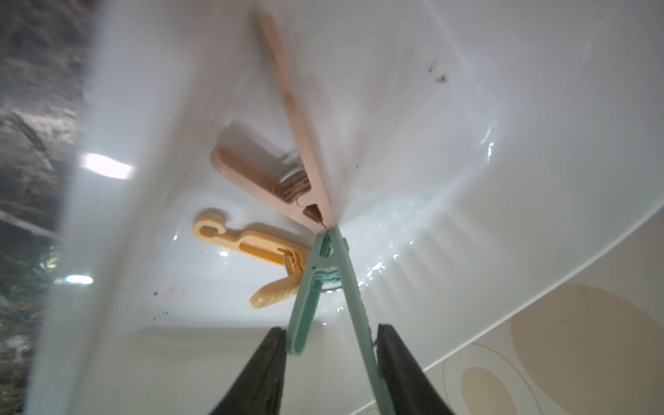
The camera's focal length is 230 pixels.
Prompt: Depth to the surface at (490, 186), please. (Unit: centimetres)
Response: 13.2

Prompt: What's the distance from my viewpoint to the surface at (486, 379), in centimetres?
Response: 26.1

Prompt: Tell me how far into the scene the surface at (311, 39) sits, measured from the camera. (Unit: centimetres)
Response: 7.2

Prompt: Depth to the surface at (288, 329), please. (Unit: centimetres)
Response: 9.3

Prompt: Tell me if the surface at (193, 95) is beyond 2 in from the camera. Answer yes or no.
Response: Yes

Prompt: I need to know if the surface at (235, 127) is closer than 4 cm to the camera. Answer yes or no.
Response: No

